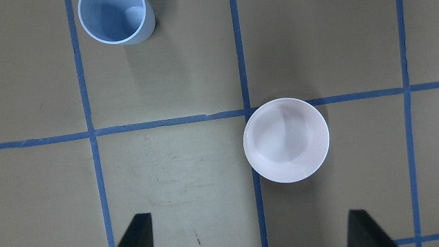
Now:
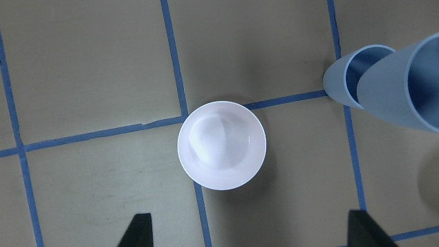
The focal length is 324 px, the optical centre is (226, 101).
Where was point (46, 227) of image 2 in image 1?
[113, 206]
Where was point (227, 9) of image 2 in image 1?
[295, 5]
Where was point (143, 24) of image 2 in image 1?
[211, 18]
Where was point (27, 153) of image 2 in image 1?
[97, 137]
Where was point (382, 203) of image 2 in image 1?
[435, 201]
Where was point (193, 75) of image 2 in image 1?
[257, 69]
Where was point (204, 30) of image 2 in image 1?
[271, 26]
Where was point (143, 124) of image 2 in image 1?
[207, 115]
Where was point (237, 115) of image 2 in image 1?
[299, 111]
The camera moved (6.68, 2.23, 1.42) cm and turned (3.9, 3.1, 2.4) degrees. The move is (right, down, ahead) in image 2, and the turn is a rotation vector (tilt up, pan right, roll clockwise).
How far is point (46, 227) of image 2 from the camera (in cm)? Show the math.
Same point in image 1: (113, 206)
Lens distortion: small
With the camera's turn undone = (113, 206) rotated by (-3.9, -3.1, -2.4) degrees = (95, 239)
Shift in x = 95 - 46 = 49 px
Pixels from centre = 95 - 226 = -131 px
Depth = (focal length * move right - pixels from centre * move ahead) / shift = (324 * 6.68 - (-131) * 1.42) / 49 = (2164.32 - (-186.02)) / 49 = 2350.34 / 49 = 48.0 cm
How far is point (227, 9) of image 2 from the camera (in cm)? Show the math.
Same point in image 1: (295, 5)
Lens distortion: small
With the camera's turn undone = (295, 5) rotated by (-3.9, -3.1, -2.4) degrees = (272, 27)
Shift in x = 272 - 227 = 45 px
Pixels from centre = 272 - 226 = 46 px
Depth = (focal length * move right - pixels from centre * move ahead) / shift = (324 * 6.68 - 46 * 1.42) / 45 = (2164.32 - 65.32) / 45 = 2099 / 45 = 46.6 cm
